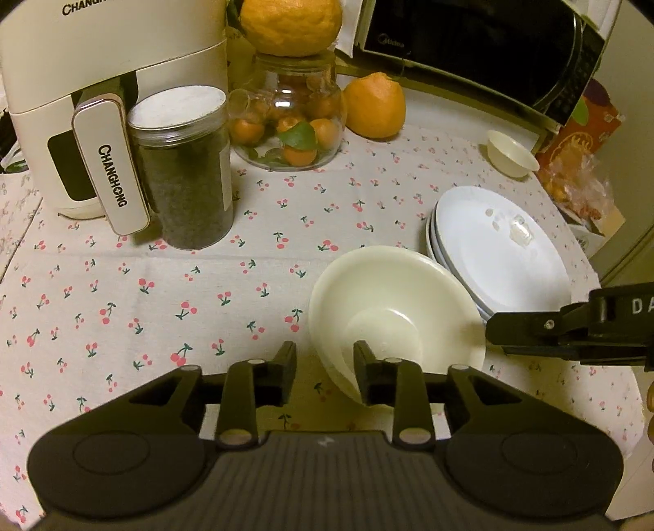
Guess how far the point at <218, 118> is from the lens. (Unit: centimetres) ~16.3 centimetres
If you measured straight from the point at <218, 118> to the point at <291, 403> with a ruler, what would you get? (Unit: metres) ~0.187 metres
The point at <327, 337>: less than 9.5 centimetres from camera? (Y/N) N
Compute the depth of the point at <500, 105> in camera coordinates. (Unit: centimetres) ~44.1 centimetres
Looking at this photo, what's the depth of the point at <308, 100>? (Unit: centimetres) ~28.6 centimetres
